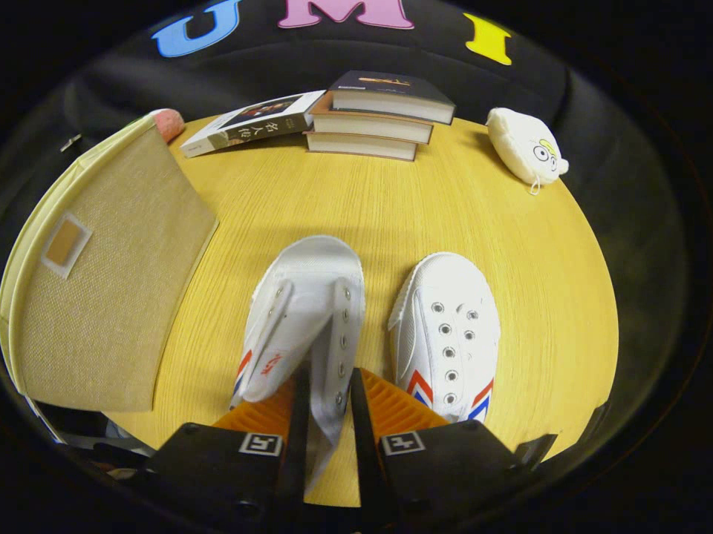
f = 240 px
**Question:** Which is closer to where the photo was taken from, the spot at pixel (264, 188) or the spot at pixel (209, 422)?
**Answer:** the spot at pixel (209, 422)

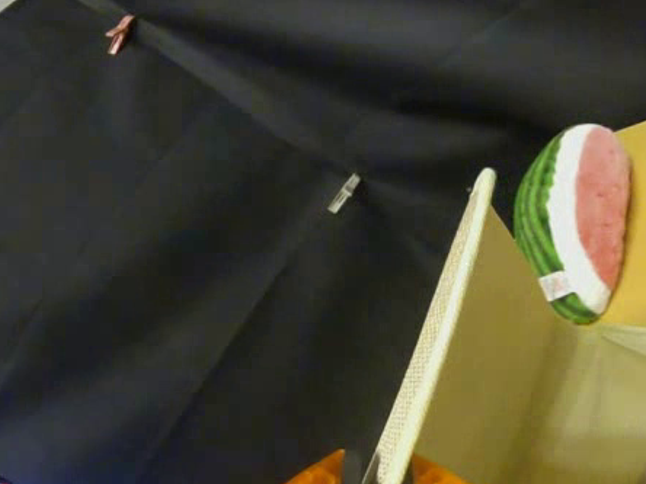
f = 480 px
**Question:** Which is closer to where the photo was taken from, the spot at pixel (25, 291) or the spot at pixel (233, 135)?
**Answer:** the spot at pixel (25, 291)

